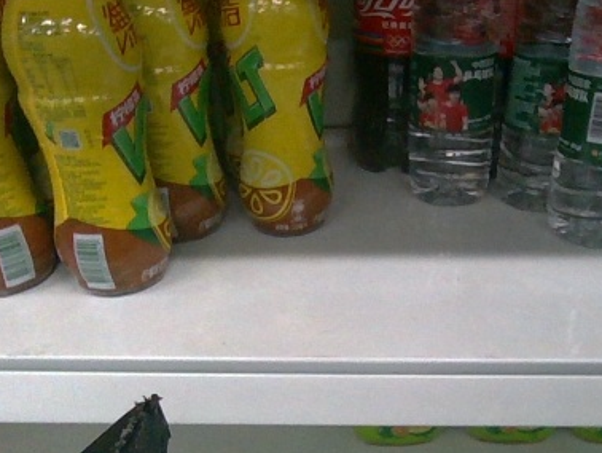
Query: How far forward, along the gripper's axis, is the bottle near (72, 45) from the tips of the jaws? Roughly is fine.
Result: 0.25 m
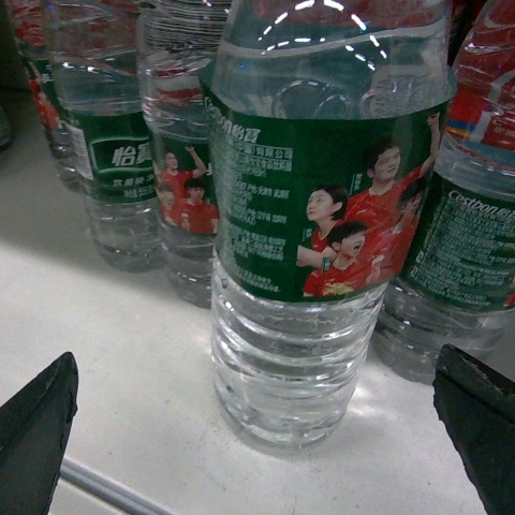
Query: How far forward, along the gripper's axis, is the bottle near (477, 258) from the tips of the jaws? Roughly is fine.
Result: 0.07 m
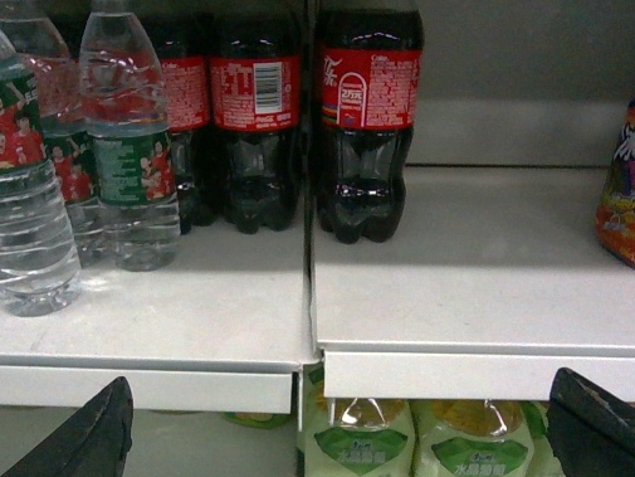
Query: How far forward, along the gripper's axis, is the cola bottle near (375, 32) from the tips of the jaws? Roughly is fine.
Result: 0.34 m
